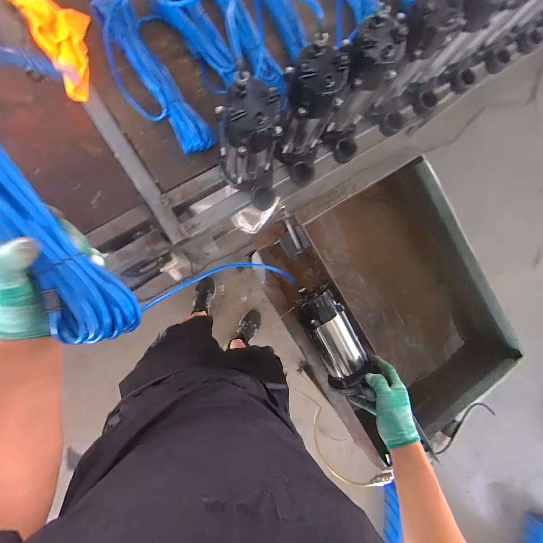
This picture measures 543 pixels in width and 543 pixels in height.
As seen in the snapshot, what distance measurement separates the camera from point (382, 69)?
44.3 cm

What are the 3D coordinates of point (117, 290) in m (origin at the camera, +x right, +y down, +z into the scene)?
(-0.179, 0.022, 0.285)

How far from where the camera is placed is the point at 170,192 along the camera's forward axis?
1.841ft

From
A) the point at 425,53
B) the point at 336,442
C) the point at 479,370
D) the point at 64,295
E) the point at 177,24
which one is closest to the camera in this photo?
the point at 64,295

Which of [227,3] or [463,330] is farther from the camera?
[463,330]

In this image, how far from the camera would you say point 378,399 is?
459mm

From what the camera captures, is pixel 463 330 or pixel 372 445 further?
pixel 463 330

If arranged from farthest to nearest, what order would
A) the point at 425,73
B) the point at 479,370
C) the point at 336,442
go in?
the point at 336,442 > the point at 479,370 > the point at 425,73

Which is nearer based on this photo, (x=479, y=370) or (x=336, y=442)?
(x=479, y=370)

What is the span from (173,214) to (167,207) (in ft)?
0.066

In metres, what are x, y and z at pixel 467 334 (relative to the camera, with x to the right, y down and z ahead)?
(0.664, 0.212, 0.831)

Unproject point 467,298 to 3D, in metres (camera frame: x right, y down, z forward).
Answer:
(0.638, 0.088, 0.796)

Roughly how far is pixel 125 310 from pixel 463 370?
956mm

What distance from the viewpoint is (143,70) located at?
0.518 metres

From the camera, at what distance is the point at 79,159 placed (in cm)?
56.1

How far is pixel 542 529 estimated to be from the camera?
146.9 cm

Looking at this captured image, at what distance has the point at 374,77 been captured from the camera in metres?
0.458

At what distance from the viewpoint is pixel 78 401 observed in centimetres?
109.6

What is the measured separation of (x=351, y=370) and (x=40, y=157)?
33.56 inches

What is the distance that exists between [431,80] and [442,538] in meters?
0.946

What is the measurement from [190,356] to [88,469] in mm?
260

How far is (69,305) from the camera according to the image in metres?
0.264

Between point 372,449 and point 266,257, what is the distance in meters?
0.626
